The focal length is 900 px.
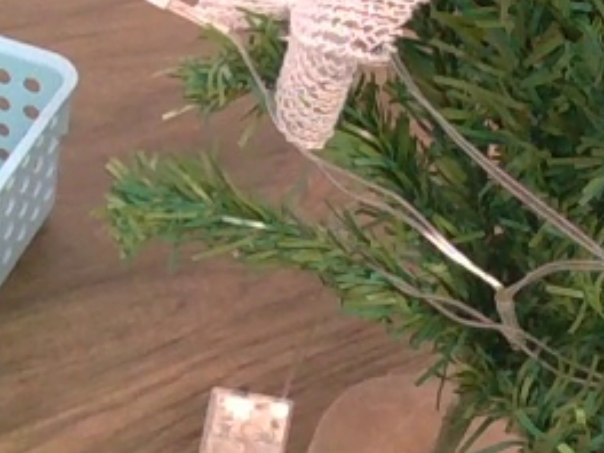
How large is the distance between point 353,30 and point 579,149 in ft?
0.198

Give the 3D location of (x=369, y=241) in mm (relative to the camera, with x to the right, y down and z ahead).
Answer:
(20, 4, 267)

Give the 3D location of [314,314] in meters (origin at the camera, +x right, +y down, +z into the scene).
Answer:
(0.007, 0.045, 0.467)

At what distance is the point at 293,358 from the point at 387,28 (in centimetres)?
26.9

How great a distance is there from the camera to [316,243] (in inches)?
10.72

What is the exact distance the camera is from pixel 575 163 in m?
0.218

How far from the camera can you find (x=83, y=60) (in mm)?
579

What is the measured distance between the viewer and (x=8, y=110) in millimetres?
448

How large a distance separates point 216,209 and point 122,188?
2.8cm

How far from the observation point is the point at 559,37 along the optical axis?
0.645ft

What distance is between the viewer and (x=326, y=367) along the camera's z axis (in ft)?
1.459

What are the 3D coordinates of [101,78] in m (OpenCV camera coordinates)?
(-0.123, -0.092, 0.569)

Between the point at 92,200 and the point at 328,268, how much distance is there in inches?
9.87

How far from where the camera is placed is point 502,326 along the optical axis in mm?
238

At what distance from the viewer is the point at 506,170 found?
9.19 inches

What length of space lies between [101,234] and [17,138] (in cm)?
6.4

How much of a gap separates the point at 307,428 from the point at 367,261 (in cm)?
17.2

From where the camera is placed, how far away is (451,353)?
0.260m
